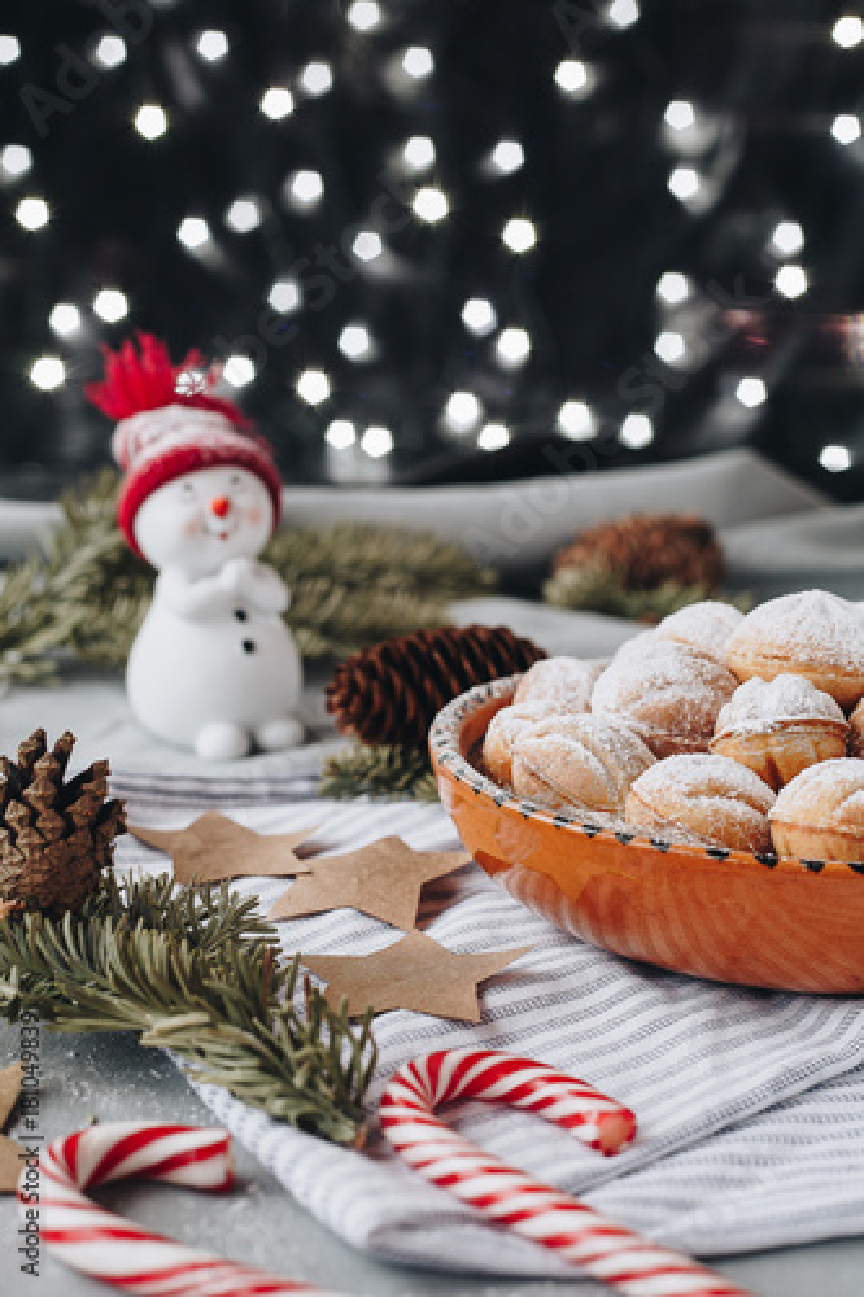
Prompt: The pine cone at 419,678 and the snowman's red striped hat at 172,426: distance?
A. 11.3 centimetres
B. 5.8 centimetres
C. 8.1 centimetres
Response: A.

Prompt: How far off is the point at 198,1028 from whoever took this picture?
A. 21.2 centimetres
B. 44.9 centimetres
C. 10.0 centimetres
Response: B.

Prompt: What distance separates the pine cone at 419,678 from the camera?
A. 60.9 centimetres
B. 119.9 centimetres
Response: A.

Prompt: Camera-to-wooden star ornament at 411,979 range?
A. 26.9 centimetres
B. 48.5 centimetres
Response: B.

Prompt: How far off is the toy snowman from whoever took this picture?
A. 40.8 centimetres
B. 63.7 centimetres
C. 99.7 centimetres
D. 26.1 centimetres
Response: B.

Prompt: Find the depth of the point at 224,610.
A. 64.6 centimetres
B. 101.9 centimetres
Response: A.

